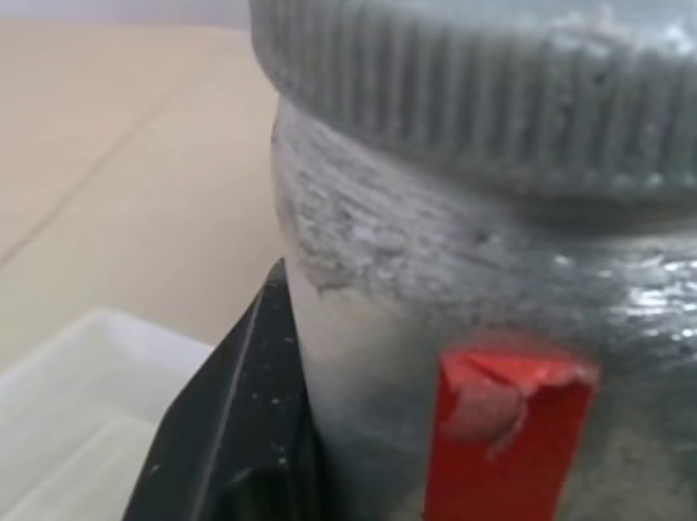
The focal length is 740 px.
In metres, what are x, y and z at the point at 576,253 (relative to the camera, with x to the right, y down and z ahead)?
(0.016, -0.001, 0.051)

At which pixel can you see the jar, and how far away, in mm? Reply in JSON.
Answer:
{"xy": [559, 327], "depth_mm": 52}

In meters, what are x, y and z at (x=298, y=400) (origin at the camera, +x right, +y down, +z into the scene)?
(-0.004, 0.012, 0.065)

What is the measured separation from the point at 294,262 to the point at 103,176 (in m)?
0.44

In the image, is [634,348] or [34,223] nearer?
[634,348]

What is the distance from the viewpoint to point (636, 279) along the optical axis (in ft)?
0.17

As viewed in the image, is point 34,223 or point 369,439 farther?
point 34,223

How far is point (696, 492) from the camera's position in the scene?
5.7 centimetres

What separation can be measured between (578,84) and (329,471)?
0.129ft

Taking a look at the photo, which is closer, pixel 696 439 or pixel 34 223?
pixel 696 439

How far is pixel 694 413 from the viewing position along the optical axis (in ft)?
0.18

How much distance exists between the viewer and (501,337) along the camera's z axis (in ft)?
0.18

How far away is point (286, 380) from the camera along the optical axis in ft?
0.22

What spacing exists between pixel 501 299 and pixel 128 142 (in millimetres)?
484

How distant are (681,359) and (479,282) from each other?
16 millimetres

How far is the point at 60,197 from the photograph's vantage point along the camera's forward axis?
448 millimetres

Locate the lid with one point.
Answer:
[587, 27]

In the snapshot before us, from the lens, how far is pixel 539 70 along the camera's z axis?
46 millimetres

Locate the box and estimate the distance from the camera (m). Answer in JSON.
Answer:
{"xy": [36, 503], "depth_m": 0.266}

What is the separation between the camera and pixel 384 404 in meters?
0.06
